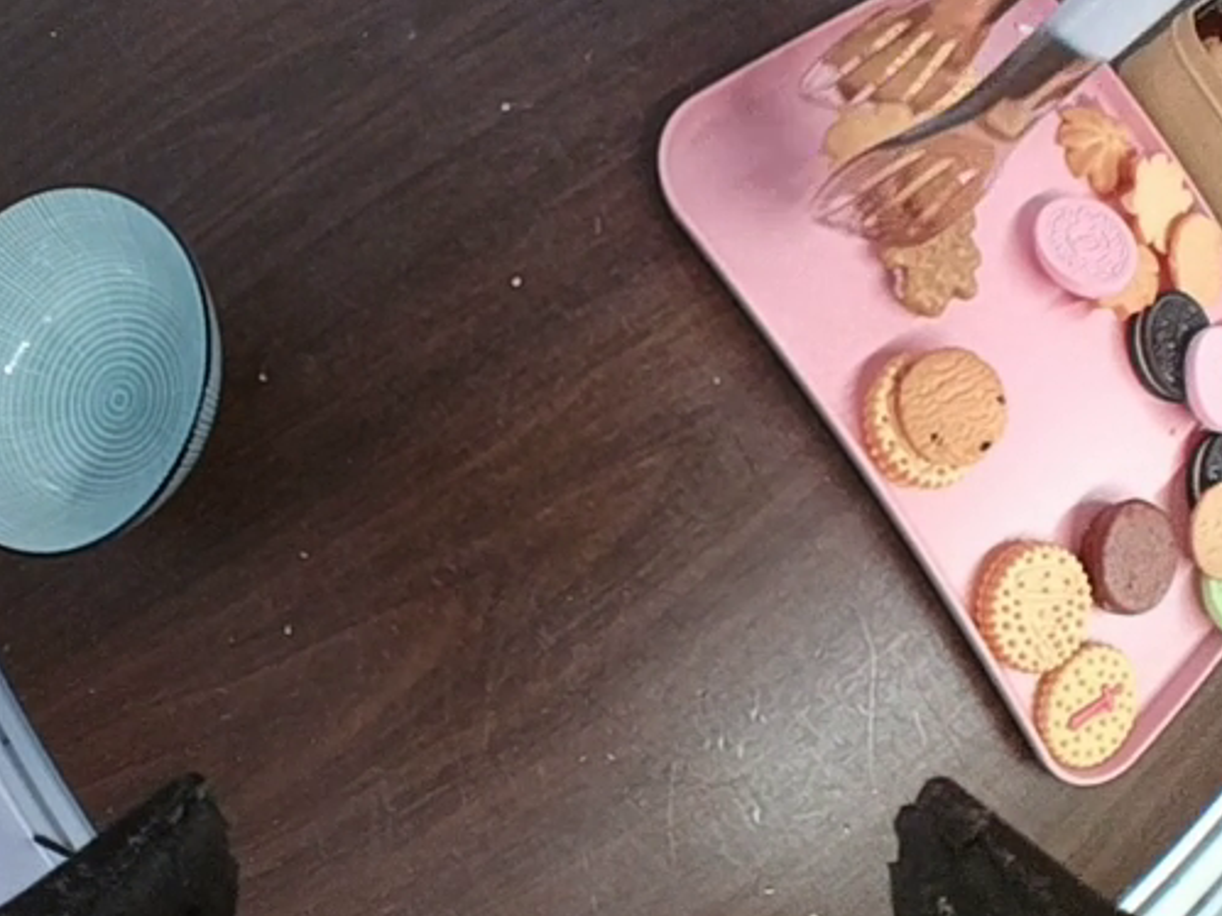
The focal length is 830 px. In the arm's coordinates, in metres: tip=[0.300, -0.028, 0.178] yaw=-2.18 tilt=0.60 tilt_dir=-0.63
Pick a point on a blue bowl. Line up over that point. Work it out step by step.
Blue bowl: at (69, 361)
Going straight down, the gripper lands at: (555, 662)
Offset right in the picture ≈ -0.163 m
Offset up in the picture ≈ 0.092 m
Picture right, in the arm's axes = (cos(yaw), sin(yaw)) = (cos(-2.18), sin(-2.18)) = (-0.572, -0.820)
Picture up, in the arm's axes = (-sin(yaw), cos(yaw)) = (0.820, -0.572)
Move = offset right × picture right + offset up × picture up = -0.163 × (-0.572, -0.820) + 0.092 × (0.820, -0.572) = (0.169, 0.081) m
Goal = tip + move = (0.300, -0.028) + (0.169, 0.081) = (0.469, 0.053) m
Distance to move = √(0.169² + 0.081²) = 0.187 m
Lined up already (within 0.02 m)? 0.187 ≥ 0.02, so no
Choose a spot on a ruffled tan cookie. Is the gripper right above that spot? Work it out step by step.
Ruffled tan cookie: at (1098, 145)
Going straight down, the gripper lands at: (555, 662)
Offset right in the picture ≈ 0.227 m
Offset up in the picture ≈ 0.197 m
Picture right, in the arm's axes = (cos(yaw), sin(yaw)) = (cos(-2.18), sin(-2.18)) = (-0.572, -0.820)
Picture up, in the arm's axes = (-sin(yaw), cos(yaw)) = (0.820, -0.572)
Move = offset right × picture right + offset up × picture up = 0.227 × (-0.572, -0.820) + 0.197 × (0.820, -0.572) = (0.032, -0.299) m
Goal = tip + move = (0.300, -0.028) + (0.032, -0.299) = (0.332, -0.327) m
Distance to move = √(0.032² + (-0.299)²) = 0.301 m
Lined up (within 0.02 m)? 0.301 ≥ 0.02, so no
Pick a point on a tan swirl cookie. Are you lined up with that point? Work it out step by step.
Tan swirl cookie: at (1086, 701)
Going straight down, the gripper lands at: (555, 662)
Offset right in the picture ≈ 0.201 m
Offset up in the picture ≈ -0.027 m
Picture right, in the arm's axes = (cos(yaw), sin(yaw)) = (cos(-2.18), sin(-2.18)) = (-0.572, -0.820)
Picture up, in the arm's axes = (-sin(yaw), cos(yaw)) = (0.820, -0.572)
Move = offset right × picture right + offset up × picture up = 0.201 × (-0.572, -0.820) + (-0.027) × (0.820, -0.572) = (-0.137, -0.149) m
Goal = tip + move = (0.300, -0.028) + (-0.137, -0.149) = (0.163, -0.177) m
Distance to move = √((-0.137)² + (-0.149)²) = 0.202 m
Lined up (within 0.02 m)? 0.202 ≥ 0.02, so no
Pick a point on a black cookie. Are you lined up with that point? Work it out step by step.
Black cookie: at (1162, 334)
Going straight down, the gripper lands at: (555, 662)
Offset right in the picture ≈ 0.245 m
Offset up in the picture ≈ 0.116 m
Picture right, in the arm's axes = (cos(yaw), sin(yaw)) = (cos(-2.18), sin(-2.18)) = (-0.572, -0.820)
Picture up, in the arm's axes = (-sin(yaw), cos(yaw)) = (0.820, -0.572)
Move = offset right × picture right + offset up × picture up = 0.245 × (-0.572, -0.820) + 0.116 × (0.820, -0.572) = (-0.045, -0.267) m
Goal = tip + move = (0.300, -0.028) + (-0.045, -0.267) = (0.255, -0.295) m
Distance to move = √((-0.045)² + (-0.267)²) = 0.271 m
Lined up (within 0.02 m)? 0.271 ≥ 0.02, so no
